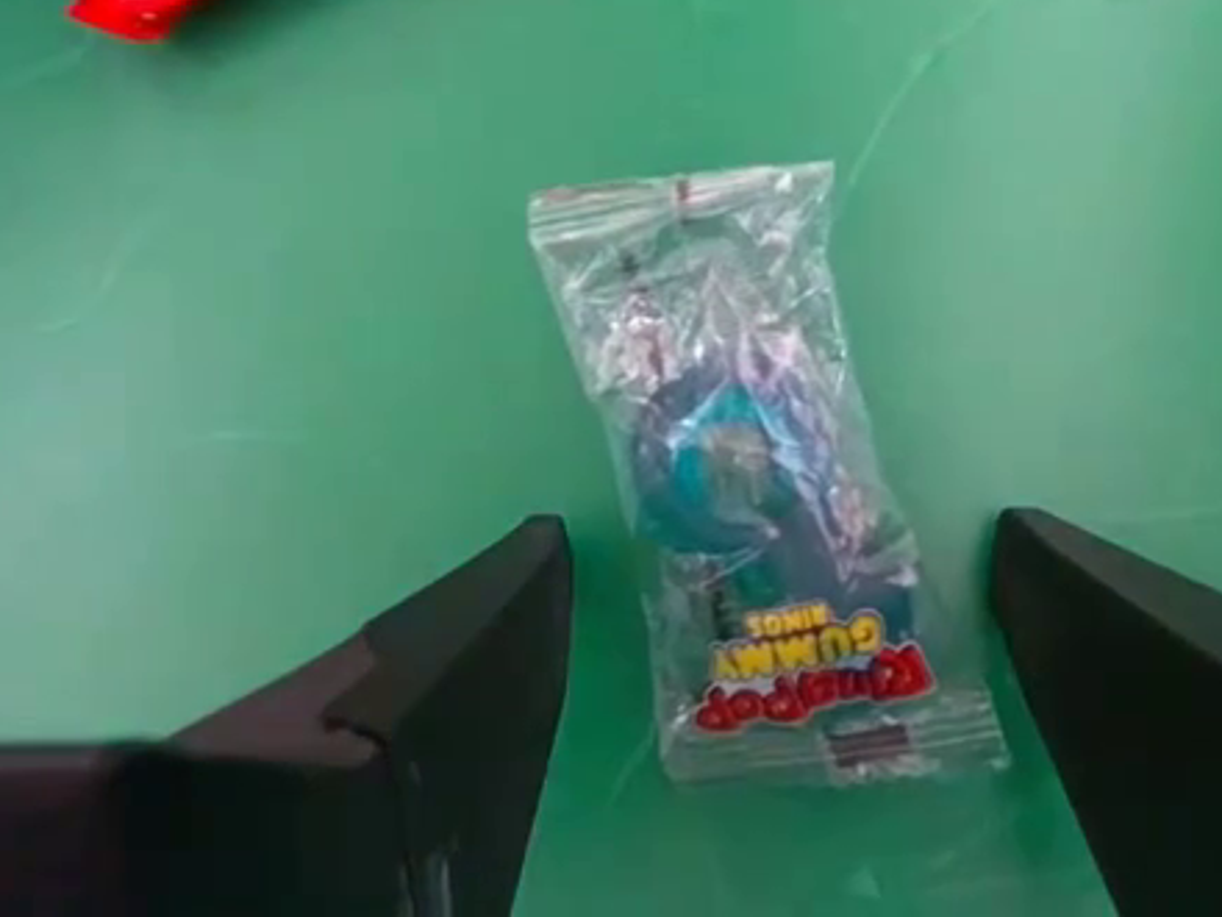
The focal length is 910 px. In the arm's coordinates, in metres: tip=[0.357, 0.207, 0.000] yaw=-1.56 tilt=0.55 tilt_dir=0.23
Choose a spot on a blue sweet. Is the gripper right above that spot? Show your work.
Blue sweet: at (745, 459)
Spot straight below the gripper: (786, 570)
Error right in the picture ~ -0.005 m
Error up in the picture ~ 0.012 m
Picture right, in the arm's axes = (cos(yaw), sin(yaw)) = (cos(-1.56), sin(-1.56)) = (0.011, -1.000)
Picture up, in the arm's axes = (-sin(yaw), cos(yaw)) = (1.000, 0.011)
Move = error right * picture right + error up * picture up = -0.005 * (0.011, -1.000) + 0.012 * (1.000, 0.011) = (0.012, 0.005) m
Target = tip + move = (0.357, 0.207) + (0.012, 0.005) = (0.369, 0.212) m
Distance to move = sqrt(0.012**2 + 0.005**2) = 0.013 m
Lined up (within 0.02 m)? 0.013 < 0.02, so yes
